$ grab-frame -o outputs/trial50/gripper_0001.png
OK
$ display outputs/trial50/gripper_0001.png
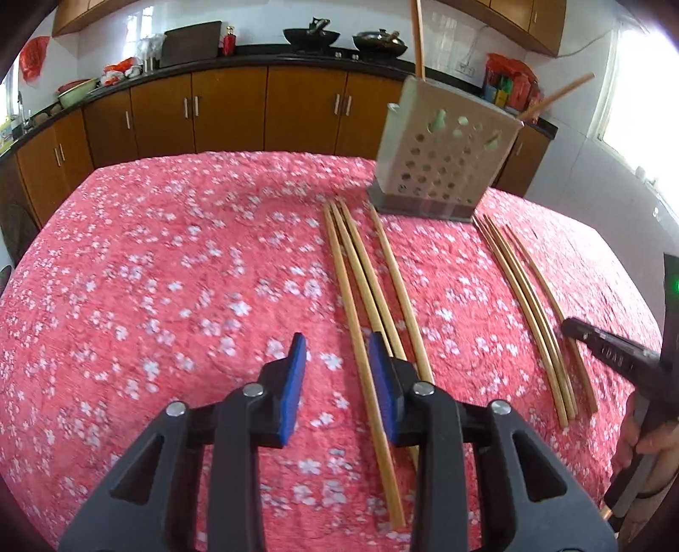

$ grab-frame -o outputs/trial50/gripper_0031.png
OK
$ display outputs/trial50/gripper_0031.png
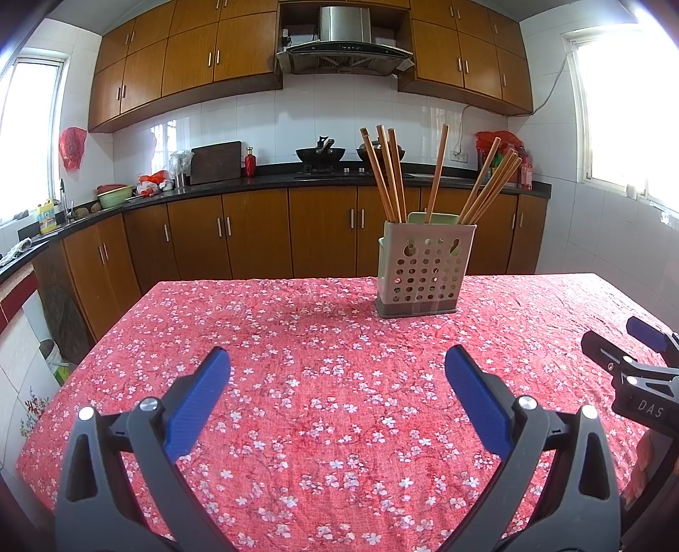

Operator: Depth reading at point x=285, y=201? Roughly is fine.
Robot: Seen from the camera, point x=285, y=201 lies at a depth of 138 centimeters.
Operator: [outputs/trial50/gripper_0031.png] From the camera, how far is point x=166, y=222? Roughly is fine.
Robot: The camera sees point x=166, y=222 at a depth of 134 centimeters.
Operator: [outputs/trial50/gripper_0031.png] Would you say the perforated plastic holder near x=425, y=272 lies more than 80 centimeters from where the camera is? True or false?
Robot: false
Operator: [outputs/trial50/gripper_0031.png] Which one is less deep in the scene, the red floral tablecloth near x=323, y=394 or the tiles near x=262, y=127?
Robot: Looking at the red floral tablecloth near x=323, y=394 and the tiles near x=262, y=127, what sits nearer the lens is the red floral tablecloth.
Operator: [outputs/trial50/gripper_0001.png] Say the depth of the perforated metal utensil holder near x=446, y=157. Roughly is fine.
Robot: Seen from the camera, the perforated metal utensil holder near x=446, y=157 lies at a depth of 22 centimeters.
